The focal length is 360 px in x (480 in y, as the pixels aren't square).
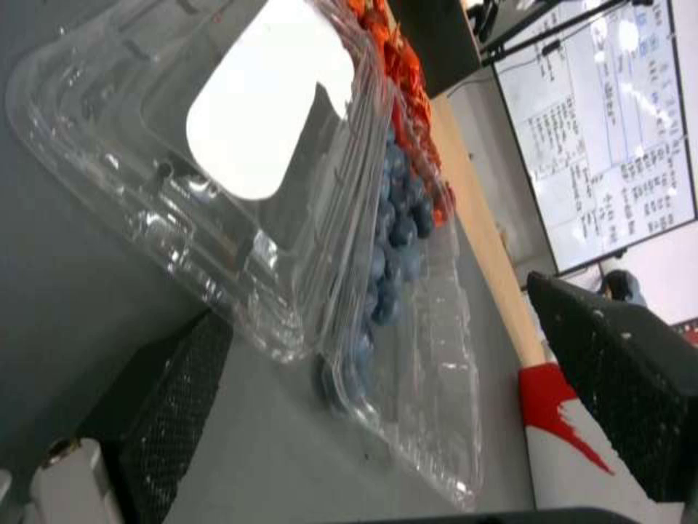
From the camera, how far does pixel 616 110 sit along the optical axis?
223.8cm

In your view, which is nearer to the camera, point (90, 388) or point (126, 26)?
point (90, 388)

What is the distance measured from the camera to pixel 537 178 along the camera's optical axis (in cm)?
257.0

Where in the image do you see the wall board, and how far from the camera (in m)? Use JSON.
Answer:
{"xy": [619, 123], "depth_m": 2.268}

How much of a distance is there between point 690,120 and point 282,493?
307.6cm

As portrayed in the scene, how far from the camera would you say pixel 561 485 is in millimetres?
407

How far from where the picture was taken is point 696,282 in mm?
2644

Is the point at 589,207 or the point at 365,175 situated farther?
the point at 589,207

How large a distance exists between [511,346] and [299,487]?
1.606 feet

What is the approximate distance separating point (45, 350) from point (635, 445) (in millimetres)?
134

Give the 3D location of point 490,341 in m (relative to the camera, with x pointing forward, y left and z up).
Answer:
(0.438, -0.177, -0.072)

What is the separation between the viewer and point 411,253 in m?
0.224

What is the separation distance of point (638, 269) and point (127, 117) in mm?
3495

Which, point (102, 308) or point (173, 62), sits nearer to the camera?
point (102, 308)

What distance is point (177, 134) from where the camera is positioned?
127 millimetres

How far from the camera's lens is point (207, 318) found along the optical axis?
0.340 feet

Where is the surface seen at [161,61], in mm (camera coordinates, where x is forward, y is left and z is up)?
(130, 70, 57)

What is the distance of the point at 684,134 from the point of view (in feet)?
7.307

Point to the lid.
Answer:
(217, 157)
